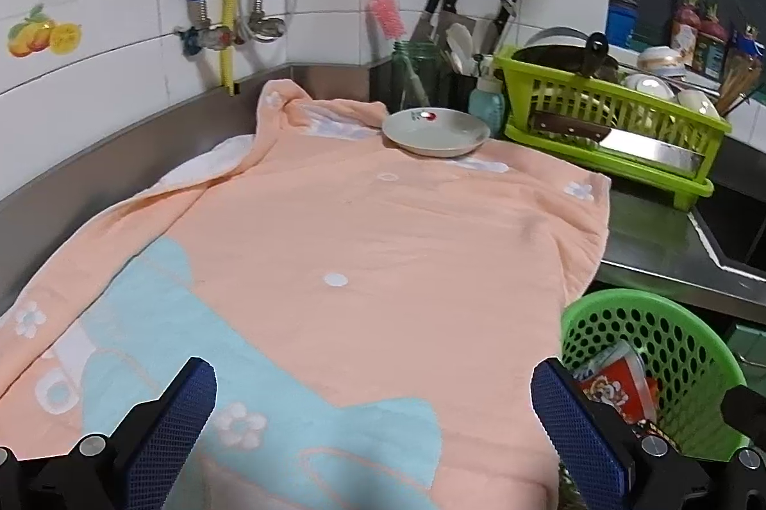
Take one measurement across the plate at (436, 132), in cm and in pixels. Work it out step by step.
True size ≈ 18.4 cm
Edges: (382, 128), (489, 137)
Apparent size = √((489 − 382)² + (137 − 128)²) = 107 px
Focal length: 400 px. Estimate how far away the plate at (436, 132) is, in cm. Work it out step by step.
Depth = focal length × true size ÷ apparent size = 400 × 18.4 ÷ 107 = 68.8 cm
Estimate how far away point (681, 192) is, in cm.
51.8
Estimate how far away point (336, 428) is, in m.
0.249
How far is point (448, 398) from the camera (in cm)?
27.0
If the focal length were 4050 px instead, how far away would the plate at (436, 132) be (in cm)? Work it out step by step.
Depth = focal length × true size ÷ apparent size = 4050 × 18.4 ÷ 107 = 696.4 cm
